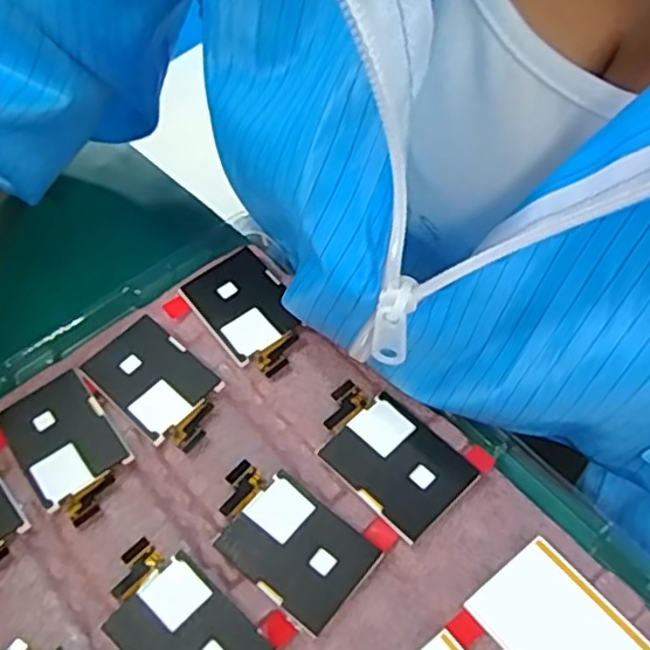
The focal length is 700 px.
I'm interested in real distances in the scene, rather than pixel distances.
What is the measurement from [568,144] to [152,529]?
178mm

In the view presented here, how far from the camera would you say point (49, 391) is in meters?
0.265

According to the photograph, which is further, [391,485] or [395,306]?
[391,485]

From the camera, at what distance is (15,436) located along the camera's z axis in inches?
10.00

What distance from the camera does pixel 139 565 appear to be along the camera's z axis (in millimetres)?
225

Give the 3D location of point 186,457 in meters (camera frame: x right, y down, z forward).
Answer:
(-0.051, 0.049, 0.250)

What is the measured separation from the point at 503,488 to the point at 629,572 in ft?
0.157

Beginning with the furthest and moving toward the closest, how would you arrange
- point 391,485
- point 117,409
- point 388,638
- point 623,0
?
point 117,409 > point 391,485 > point 388,638 > point 623,0

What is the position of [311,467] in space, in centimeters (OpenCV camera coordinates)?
(-0.5, 5.2, 25.0)

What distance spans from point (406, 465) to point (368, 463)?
13 millimetres

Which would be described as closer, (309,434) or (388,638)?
(388,638)

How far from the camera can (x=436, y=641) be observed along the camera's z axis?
207 millimetres

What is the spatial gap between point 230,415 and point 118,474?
0.046 m

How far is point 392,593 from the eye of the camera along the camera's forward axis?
22.2 centimetres

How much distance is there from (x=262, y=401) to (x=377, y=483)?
0.056 meters

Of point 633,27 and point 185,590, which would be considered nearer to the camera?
point 633,27

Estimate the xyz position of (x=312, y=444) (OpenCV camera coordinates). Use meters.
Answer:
(-0.005, 0.045, 0.253)

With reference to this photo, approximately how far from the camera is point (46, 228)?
0.333m

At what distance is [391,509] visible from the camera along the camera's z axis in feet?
0.762

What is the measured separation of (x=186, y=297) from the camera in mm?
288

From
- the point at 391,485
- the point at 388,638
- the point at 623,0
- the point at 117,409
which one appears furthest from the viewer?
the point at 117,409

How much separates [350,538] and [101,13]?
0.634 ft

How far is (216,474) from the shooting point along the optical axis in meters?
0.247
